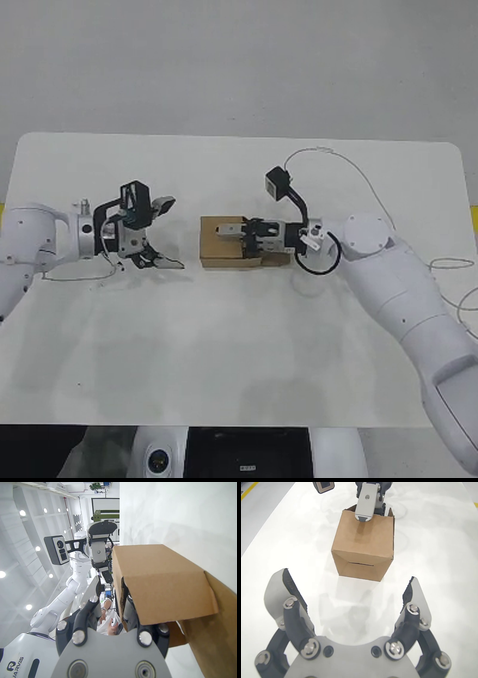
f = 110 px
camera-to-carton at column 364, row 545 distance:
148 mm
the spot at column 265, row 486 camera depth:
1331 mm
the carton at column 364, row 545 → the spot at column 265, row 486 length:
2193 mm
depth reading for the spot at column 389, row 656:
57 mm
